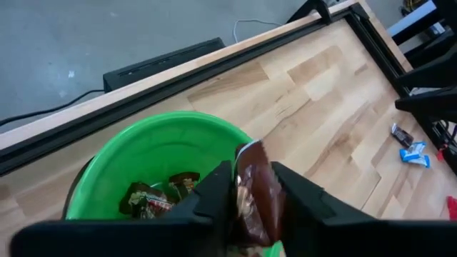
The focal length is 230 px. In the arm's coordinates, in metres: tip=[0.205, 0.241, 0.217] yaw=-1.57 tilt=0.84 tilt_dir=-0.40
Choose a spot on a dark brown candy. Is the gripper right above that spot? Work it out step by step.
Dark brown candy: pixel (255, 194)
Going straight down, the gripper lands at: (170, 208)
Gap right in the image ≈ -0.010 m, after correcting for the viewing angle (in raw pixels, the point is right of the landing spot)
Gap up in the image ≈ -0.014 m, after correcting for the viewing angle (in raw pixels, the point is above the landing spot)
Image right, in the arm's axes = (cos(yaw), sin(yaw)) = (cos(-1.57), sin(-1.57)) = (0.001, -1.000)
Image up, in the arm's axes = (-sin(yaw), cos(yaw)) = (1.000, 0.001)
Move = gap right × image right + gap up × image up = -0.010 × (0.001, -1.000) + (-0.014) × (1.000, 0.001) = (-0.014, 0.010) m
Target = tip + move = (0.205, 0.241) + (-0.014, 0.010) = (0.191, 0.251) m
Length of the move = √((-0.014)² + 0.010²) = 0.017 m
Lined up (within 0.02 m)? 0.017 < 0.02, so yes
